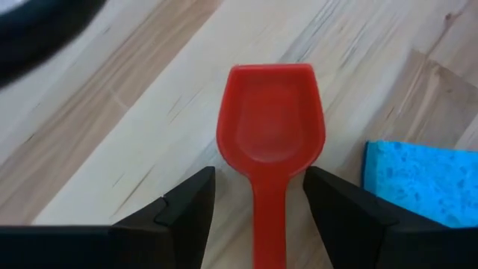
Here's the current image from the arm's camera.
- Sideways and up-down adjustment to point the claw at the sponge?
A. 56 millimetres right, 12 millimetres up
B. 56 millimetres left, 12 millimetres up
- A
